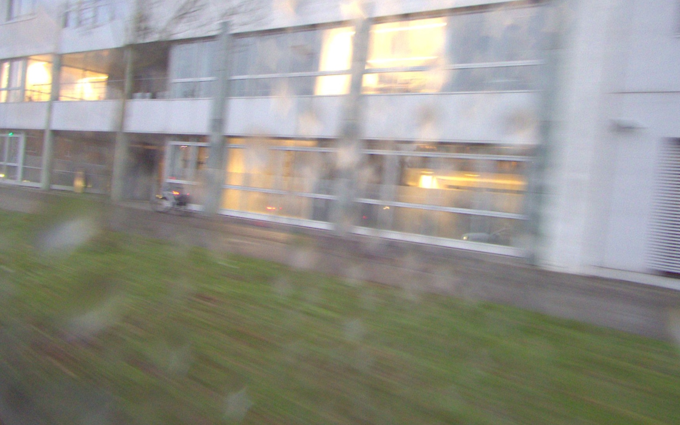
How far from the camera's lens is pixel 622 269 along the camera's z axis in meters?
8.48

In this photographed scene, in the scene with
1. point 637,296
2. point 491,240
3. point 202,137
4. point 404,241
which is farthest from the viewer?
point 202,137

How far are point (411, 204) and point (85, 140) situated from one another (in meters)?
19.1

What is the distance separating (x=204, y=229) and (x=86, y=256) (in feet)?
15.9

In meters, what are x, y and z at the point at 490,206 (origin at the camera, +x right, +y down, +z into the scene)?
(4.01, -0.14, 10.16)

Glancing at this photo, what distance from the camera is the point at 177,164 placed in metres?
15.9

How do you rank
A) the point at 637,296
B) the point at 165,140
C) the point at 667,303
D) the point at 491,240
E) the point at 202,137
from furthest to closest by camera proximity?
the point at 165,140, the point at 202,137, the point at 491,240, the point at 637,296, the point at 667,303

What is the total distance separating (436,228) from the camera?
10.8 metres

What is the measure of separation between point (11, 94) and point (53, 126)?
182 inches

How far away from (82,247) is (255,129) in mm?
7626

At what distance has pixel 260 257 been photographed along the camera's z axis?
22.7 feet

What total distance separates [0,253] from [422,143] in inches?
366

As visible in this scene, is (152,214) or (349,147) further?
(152,214)

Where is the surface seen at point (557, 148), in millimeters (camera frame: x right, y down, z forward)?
(5232, -1490, 9126)

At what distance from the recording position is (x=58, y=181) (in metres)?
21.2

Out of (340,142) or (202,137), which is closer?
(340,142)

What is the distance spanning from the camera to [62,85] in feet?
76.4

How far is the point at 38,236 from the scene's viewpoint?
23.7 ft

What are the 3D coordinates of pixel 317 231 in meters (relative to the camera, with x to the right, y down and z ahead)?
(-0.71, 0.56, 12.16)

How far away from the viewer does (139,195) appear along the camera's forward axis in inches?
777

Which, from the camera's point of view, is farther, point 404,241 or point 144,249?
point 404,241

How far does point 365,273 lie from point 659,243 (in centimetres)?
696

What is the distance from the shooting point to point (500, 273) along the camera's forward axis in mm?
7956
